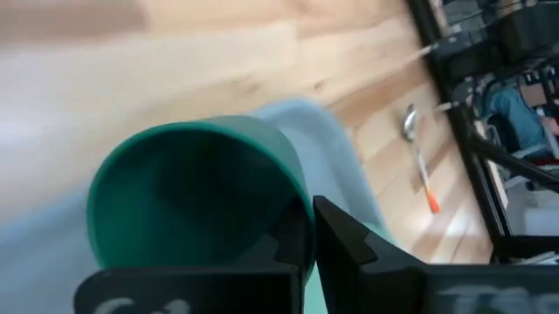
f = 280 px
3D dist the surface at (51,249) to the surface at (29,287): 1.8 centimetres
range to the surface at (87,266): 15.0 centimetres
point-to-point distance the surface at (314,83)–the surface at (539,242): 54.7 centimetres
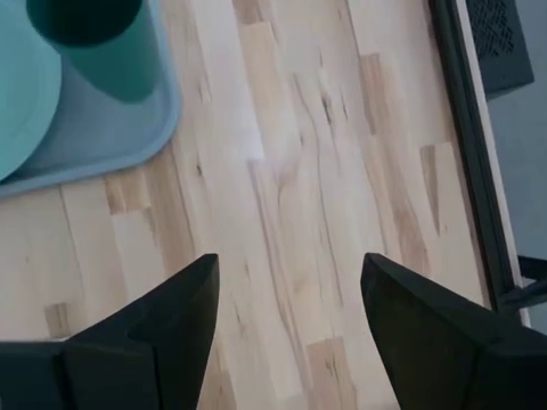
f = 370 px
3D dist the surface at (117,40) to the surface at (177,179): 17.3 centimetres
range to the surface at (449,317): 6.8 centimetres
point-to-point distance the surface at (195,277)–the surface at (449,317): 5.4 centimetres
